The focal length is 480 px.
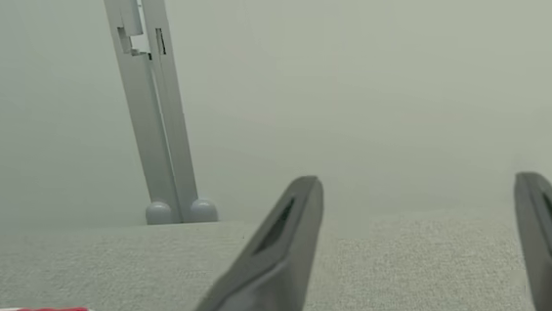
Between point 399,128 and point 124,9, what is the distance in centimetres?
41.1

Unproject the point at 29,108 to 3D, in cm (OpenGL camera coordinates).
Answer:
(-34.0, 6.7, -78.5)

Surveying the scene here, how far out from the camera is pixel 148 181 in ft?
2.642

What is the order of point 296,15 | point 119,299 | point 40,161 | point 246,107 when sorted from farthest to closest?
point 40,161
point 246,107
point 296,15
point 119,299

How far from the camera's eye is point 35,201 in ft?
2.773

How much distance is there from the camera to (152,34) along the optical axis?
71.6 centimetres

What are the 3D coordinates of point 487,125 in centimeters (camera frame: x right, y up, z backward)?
(31.8, 4.5, -68.7)

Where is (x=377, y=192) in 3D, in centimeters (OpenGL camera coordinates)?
(16.0, -6.0, -75.6)

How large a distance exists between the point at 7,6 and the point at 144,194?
31.0cm

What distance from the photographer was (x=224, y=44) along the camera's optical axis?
0.705 metres

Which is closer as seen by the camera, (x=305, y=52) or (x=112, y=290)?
(x=112, y=290)

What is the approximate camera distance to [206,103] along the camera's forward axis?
742 mm

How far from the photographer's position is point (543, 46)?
63.0 cm

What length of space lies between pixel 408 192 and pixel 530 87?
0.816 feet

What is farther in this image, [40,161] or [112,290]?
[40,161]

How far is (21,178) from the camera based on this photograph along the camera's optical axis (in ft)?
2.728

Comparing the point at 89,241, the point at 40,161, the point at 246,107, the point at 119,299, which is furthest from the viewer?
the point at 40,161

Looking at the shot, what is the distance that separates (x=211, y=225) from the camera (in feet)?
1.606

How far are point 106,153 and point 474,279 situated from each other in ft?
1.997

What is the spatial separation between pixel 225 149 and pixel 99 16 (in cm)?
24.3

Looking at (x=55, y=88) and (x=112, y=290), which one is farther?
(x=55, y=88)

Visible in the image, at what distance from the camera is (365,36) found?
0.668 meters

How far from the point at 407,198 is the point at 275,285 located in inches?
27.43
